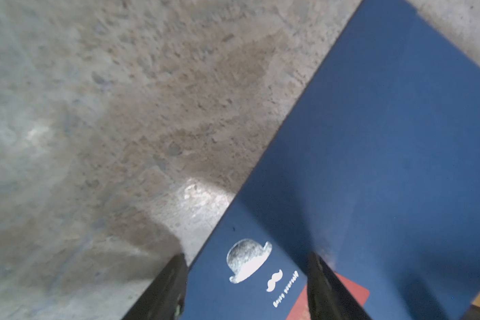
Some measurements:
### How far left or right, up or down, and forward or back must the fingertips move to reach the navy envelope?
72 millimetres to the right, 26 millimetres up and 22 millimetres forward

